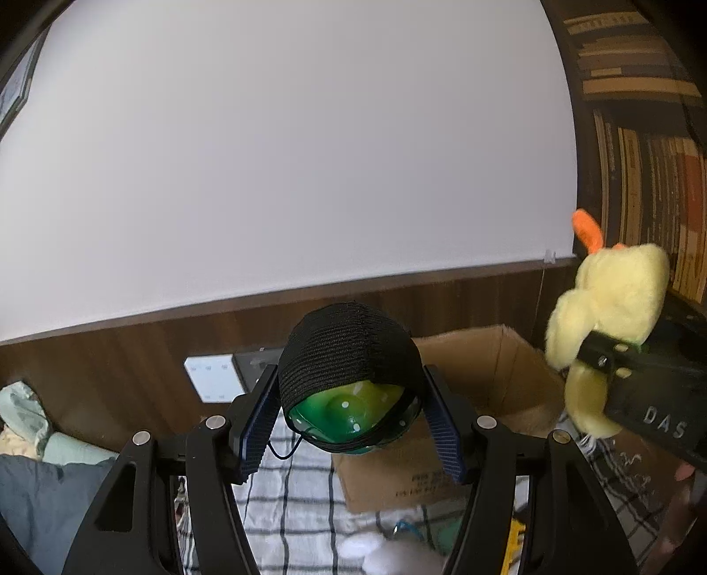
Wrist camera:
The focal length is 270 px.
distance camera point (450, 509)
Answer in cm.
23.2 cm.
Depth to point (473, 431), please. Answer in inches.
2.6 in.
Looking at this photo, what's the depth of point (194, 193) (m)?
0.310 m.
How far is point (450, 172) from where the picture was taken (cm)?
33.3 cm.
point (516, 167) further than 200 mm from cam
Yes.
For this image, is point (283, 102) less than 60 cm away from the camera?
Yes.
